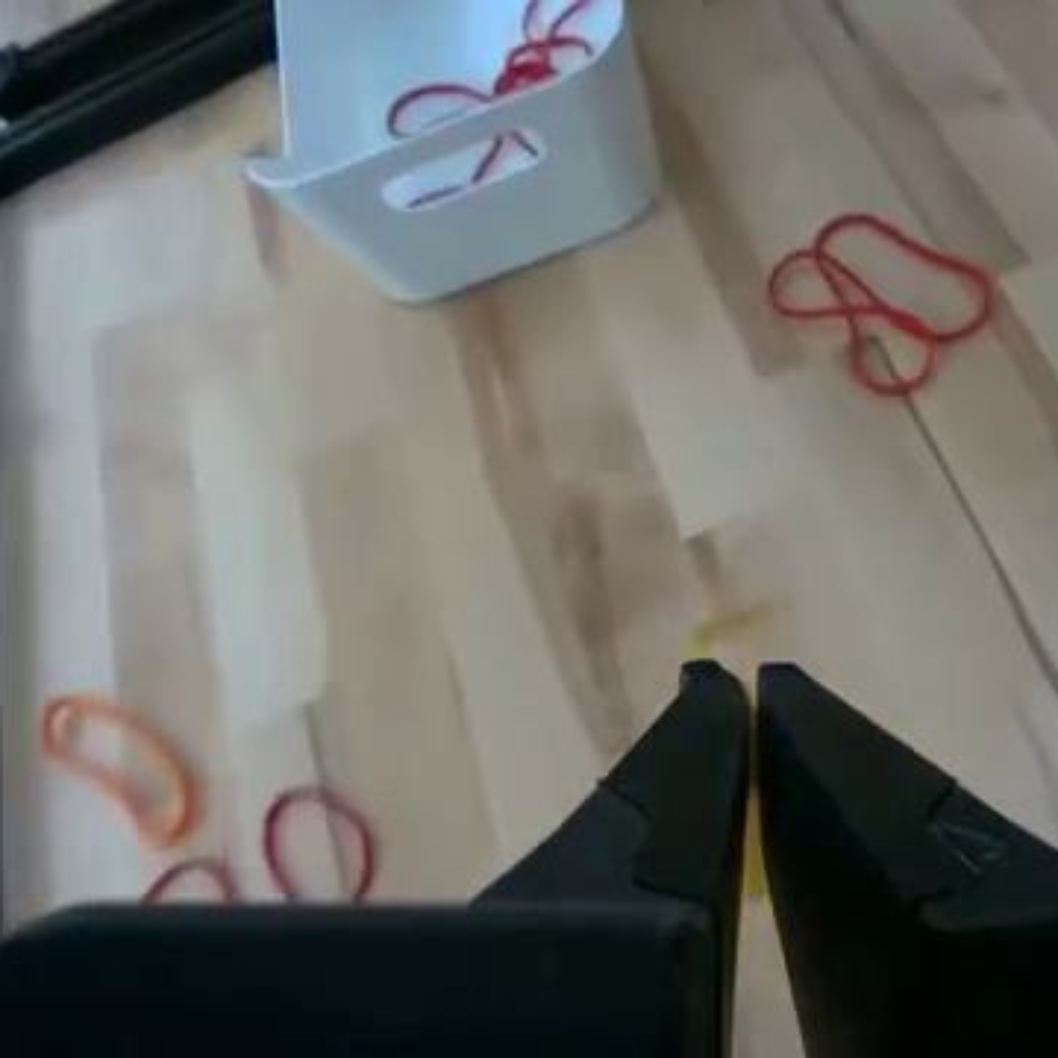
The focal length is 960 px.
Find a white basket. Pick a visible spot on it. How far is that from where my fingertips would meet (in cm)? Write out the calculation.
Where the fingertips would meet: at (752, 704), depth ≈ 11.0 cm
White basket: at (365, 48), depth ≈ 41.8 cm
Ahead = object depth - fingertip depth = 41.8 - 11.0 = 30.8 cm
Right of the fingertips ≈ -14.2 cm
Down from the fingertips ≈ -23.6 cm
Distance = sqrt(ahead^2 + right^2 + down^2) = sqrt(30.8^2 + (-14.2)^2 + (-23.6)^2) = 41.3 cm
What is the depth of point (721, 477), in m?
0.32
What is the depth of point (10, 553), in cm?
39.2
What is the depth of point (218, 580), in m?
0.36
